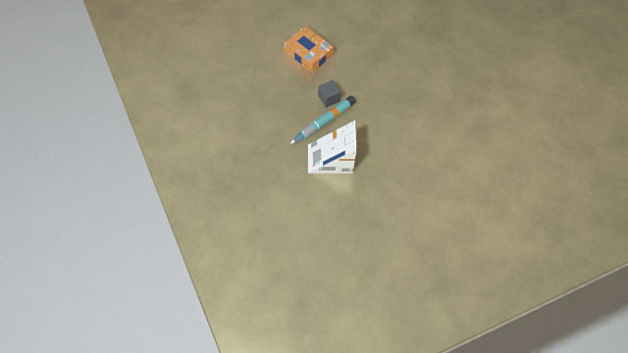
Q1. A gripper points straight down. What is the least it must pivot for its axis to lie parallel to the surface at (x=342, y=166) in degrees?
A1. About 0 degrees.

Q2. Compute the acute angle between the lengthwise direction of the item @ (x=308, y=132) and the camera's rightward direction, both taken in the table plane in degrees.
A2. About 40 degrees.

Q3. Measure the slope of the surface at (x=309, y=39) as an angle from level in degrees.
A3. About 0 degrees.

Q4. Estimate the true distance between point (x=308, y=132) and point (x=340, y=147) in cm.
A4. About 7.3 cm.

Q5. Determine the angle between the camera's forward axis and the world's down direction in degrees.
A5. About 28 degrees.

